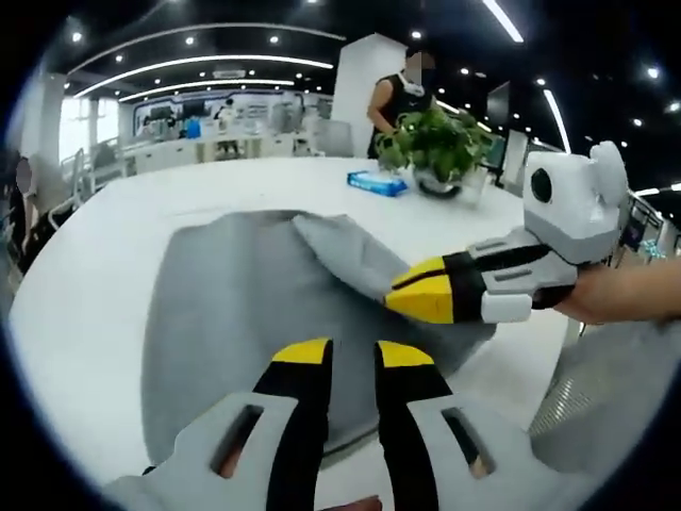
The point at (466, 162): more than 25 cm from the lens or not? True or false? True.
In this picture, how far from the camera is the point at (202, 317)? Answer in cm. 17.7
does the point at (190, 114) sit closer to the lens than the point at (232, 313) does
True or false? False.
